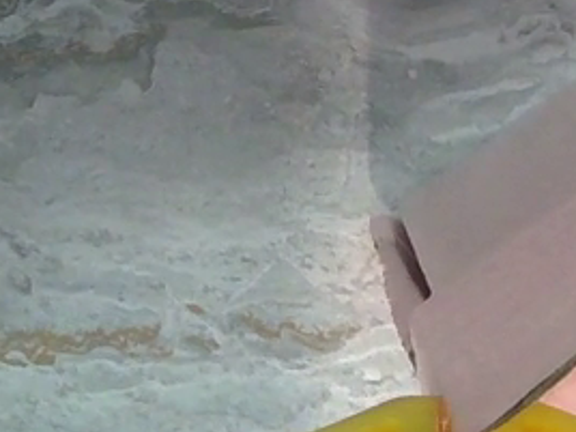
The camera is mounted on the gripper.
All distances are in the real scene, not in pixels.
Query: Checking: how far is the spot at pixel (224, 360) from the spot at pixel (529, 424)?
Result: 17.2 cm.
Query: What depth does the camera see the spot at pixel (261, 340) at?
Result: 24.6 cm.
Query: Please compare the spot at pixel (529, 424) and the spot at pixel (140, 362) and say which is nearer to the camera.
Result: The spot at pixel (529, 424).
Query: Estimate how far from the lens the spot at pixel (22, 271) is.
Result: 24.9 cm.
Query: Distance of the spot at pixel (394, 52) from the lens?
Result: 23.2 cm.
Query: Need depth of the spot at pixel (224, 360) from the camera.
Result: 24.7 cm.
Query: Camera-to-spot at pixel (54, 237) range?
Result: 24.7 cm.
